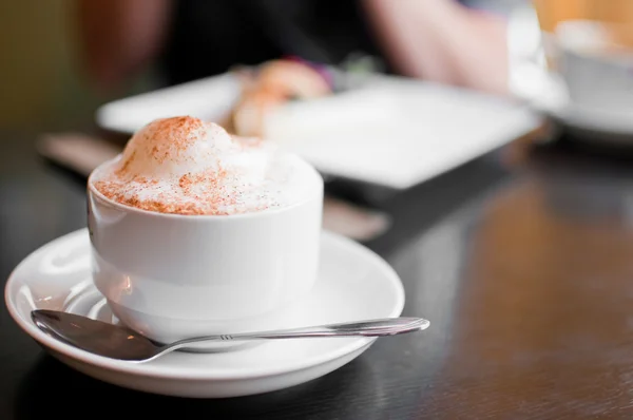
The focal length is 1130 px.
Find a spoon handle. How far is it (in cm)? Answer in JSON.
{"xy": [328, 330], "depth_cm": 41.5}
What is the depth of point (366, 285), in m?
0.476
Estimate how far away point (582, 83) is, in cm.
80.4
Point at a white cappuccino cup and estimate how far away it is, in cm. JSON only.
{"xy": [204, 264], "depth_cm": 40.2}
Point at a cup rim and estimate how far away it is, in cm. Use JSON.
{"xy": [200, 216], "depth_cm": 39.6}
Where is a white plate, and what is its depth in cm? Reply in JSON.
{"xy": [356, 126], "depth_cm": 79.9}
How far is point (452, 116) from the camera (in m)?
0.826
